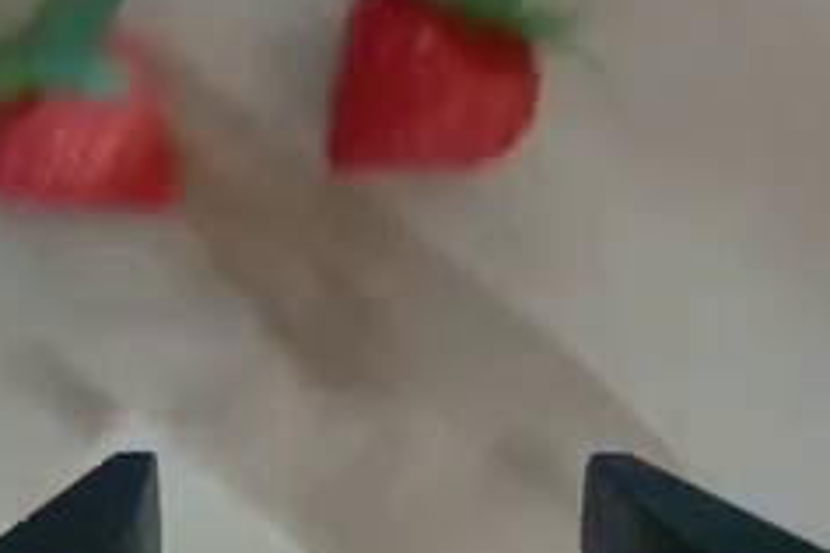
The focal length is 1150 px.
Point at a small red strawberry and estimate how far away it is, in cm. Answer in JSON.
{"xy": [68, 148], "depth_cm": 16.9}
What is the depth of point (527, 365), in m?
0.203
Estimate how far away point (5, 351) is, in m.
0.205
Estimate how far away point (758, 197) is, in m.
0.196
